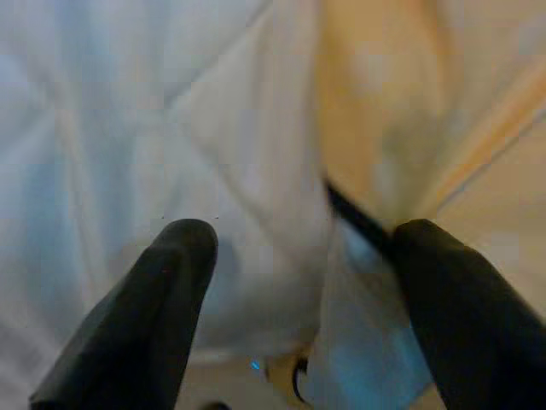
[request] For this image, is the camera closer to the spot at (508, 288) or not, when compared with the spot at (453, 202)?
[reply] yes
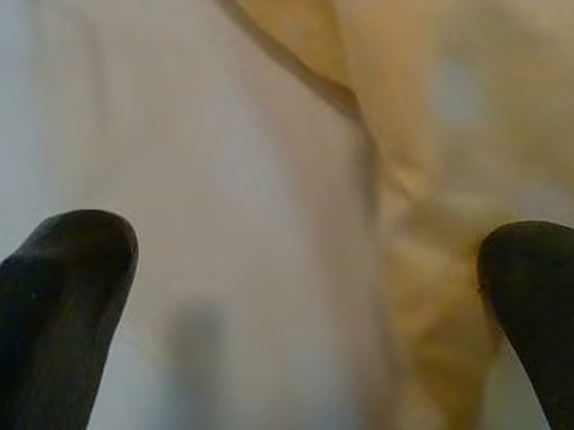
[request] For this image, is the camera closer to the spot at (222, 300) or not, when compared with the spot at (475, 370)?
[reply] no
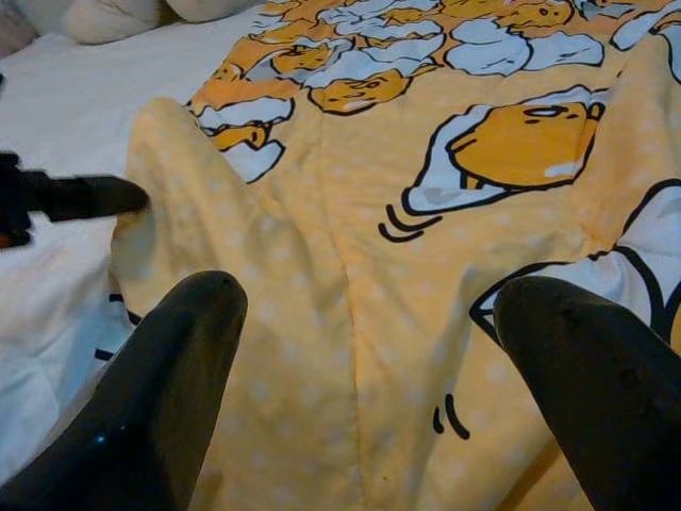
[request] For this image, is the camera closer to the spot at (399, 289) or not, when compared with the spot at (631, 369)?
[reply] no
